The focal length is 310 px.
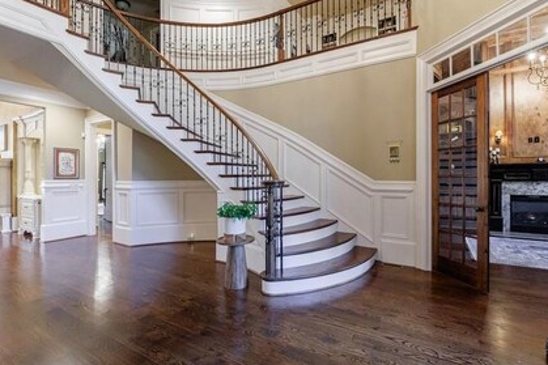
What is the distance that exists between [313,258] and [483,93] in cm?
259

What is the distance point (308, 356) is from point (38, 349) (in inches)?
75.3

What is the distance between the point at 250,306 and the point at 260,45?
5.41 metres

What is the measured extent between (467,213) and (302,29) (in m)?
4.68

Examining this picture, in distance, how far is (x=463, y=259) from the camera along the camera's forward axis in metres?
3.47

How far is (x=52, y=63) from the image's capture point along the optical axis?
13.4 ft

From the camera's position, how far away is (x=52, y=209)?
631 cm

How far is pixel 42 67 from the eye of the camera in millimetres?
4229

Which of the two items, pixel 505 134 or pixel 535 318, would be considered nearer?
pixel 535 318

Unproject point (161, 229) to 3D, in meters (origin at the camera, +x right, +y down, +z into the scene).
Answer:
(-2.08, 0.87, 5.98)

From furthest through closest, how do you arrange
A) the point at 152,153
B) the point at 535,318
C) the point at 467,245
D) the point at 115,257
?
the point at 152,153
the point at 115,257
the point at 467,245
the point at 535,318

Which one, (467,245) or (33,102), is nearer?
(467,245)

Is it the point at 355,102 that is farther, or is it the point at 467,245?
the point at 355,102

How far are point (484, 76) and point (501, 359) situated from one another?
104 inches

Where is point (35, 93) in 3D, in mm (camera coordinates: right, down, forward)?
(-4201, -1593, 5708)

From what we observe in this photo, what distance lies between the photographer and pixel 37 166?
6925mm

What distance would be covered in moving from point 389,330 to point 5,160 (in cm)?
868

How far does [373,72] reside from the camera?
4413 millimetres

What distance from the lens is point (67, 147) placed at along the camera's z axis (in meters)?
6.54

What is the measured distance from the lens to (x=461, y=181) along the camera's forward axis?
3.46m

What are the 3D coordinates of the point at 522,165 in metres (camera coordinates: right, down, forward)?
(5.03, -0.35, 6.03)

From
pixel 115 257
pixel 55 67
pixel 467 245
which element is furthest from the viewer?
pixel 115 257

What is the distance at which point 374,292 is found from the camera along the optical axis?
3283mm
